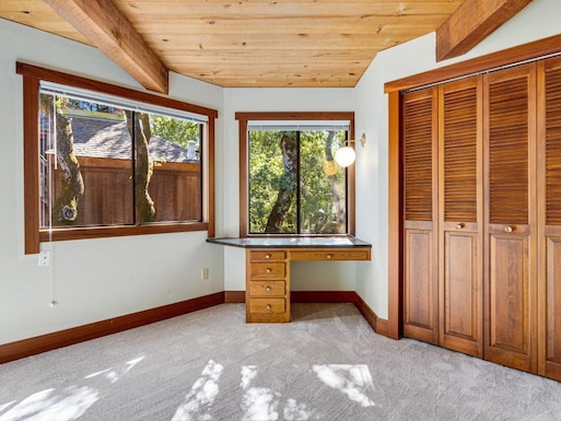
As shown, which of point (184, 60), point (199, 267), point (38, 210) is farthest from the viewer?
point (199, 267)

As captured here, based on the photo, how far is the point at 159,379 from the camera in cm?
212

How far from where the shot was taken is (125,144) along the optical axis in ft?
9.89

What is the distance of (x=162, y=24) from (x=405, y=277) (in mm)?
2768

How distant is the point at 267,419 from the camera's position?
1.74 metres

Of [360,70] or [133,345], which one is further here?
[360,70]

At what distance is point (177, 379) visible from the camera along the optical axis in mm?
2122

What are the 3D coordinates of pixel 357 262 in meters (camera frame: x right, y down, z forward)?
(0.87, 0.60, 3.70)

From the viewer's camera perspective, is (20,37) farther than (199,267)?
No

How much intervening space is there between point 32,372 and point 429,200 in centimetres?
316

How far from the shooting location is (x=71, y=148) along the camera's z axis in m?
2.71

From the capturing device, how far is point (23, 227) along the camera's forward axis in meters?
2.39

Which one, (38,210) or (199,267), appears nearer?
(38,210)

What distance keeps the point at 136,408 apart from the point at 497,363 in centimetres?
239

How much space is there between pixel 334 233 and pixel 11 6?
3393 mm

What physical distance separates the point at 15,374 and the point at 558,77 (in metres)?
4.05

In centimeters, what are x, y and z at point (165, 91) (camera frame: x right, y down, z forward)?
(-115, -119, 317)

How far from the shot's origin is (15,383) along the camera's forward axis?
81.9 inches

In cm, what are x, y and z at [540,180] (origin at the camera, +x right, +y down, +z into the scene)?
(170, -19, 211)

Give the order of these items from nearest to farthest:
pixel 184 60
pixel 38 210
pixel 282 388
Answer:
1. pixel 282 388
2. pixel 38 210
3. pixel 184 60

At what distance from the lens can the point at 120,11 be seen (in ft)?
6.99

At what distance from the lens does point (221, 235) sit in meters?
3.74

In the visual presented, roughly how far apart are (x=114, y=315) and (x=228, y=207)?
157cm
